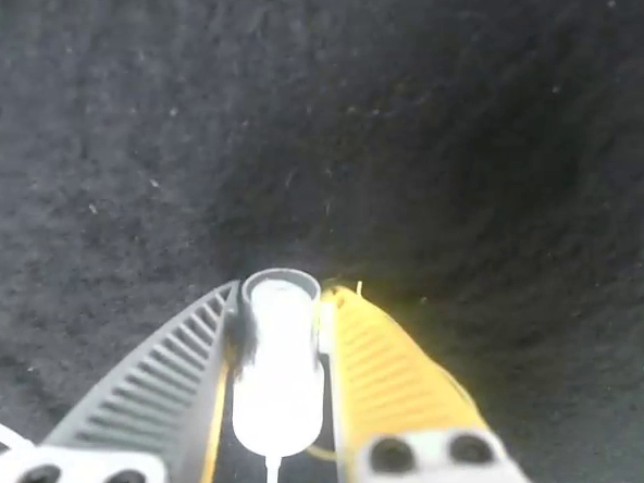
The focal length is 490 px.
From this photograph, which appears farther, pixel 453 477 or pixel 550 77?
pixel 550 77

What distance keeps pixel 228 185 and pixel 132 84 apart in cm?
3.3

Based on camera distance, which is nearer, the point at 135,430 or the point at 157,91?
the point at 135,430

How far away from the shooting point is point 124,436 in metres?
0.082

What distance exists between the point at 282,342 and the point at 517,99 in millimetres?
78

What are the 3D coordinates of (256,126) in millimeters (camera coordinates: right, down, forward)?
(-16, -28, 119)

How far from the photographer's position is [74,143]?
0.403 ft

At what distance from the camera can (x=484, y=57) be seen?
0.108 m

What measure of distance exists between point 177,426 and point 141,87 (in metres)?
0.076

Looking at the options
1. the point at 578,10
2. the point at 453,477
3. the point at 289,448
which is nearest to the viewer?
the point at 453,477

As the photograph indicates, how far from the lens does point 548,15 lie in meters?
0.103

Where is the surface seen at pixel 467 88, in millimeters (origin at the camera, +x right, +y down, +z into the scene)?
(33, -34, 111)

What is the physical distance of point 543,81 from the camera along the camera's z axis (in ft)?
0.359

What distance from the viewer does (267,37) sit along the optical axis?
0.107 m

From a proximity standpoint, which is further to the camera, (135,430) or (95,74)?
(95,74)

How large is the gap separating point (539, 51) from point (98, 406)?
11.2cm

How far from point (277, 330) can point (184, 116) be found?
0.056 m

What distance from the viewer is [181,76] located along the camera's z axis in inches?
4.44

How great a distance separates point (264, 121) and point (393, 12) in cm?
3.7

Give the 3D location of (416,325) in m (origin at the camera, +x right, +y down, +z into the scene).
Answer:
(0.028, 0.025, 0.149)

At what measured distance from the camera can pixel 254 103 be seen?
0.379 feet

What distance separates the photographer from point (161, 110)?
117 millimetres

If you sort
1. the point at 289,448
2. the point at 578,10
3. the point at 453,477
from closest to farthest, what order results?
1. the point at 453,477
2. the point at 578,10
3. the point at 289,448
